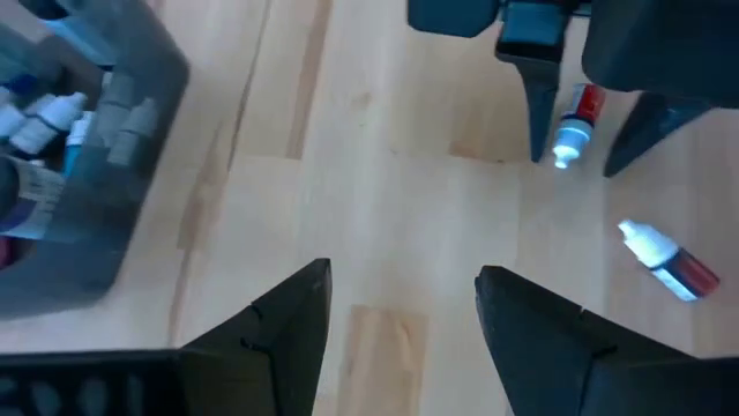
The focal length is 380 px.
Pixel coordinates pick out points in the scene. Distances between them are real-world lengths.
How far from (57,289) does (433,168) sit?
0.679 feet

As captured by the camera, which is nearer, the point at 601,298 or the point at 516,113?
the point at 601,298

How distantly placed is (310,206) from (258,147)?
0.052 meters

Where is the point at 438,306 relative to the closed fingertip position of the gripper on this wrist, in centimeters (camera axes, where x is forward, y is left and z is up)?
(9.6, -2.6, -3.3)

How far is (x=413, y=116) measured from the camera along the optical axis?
0.232 meters

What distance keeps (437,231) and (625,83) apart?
0.391 ft

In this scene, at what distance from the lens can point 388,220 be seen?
8.59 inches

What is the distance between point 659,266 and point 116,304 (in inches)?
11.87

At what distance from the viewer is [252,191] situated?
0.229m

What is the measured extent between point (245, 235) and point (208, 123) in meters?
0.081

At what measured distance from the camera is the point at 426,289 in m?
0.208

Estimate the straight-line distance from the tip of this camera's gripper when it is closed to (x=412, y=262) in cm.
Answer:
10.3

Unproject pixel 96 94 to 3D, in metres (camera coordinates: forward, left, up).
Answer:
(0.254, 0.190, 0.081)

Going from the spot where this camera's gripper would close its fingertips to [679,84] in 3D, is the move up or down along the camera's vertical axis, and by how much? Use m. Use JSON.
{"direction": "up", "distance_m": 0.057}

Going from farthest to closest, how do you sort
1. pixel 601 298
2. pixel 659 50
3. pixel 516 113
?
pixel 516 113, pixel 601 298, pixel 659 50

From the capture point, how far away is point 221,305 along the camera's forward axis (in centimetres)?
21.5

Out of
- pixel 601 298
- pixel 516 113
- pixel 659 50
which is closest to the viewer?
pixel 659 50

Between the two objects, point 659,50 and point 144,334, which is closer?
point 659,50

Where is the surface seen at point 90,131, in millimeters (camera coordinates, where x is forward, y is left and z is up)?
(189, 144, 41)

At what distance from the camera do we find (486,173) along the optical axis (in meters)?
0.220

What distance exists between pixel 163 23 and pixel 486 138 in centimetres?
23.9

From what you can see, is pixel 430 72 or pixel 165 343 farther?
pixel 430 72

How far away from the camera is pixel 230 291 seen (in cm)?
21.6

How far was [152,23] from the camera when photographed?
22.9 centimetres

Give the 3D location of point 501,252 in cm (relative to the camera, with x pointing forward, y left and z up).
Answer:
(20.9, -7.2, -2.3)

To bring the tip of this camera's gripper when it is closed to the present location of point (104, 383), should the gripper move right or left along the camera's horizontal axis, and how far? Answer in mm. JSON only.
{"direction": "left", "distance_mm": 36}

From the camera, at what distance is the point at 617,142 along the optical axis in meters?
0.200
